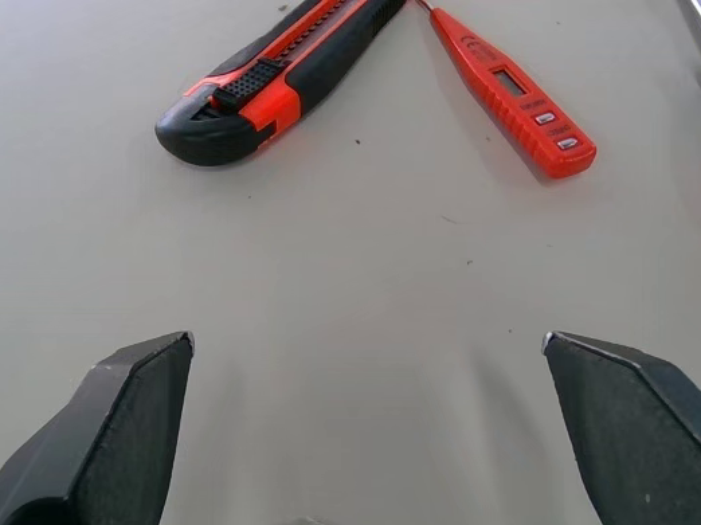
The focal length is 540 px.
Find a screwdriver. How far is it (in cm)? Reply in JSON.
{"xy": [544, 130], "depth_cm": 17.5}
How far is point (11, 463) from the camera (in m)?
0.06
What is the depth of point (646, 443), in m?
0.07
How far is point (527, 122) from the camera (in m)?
0.18
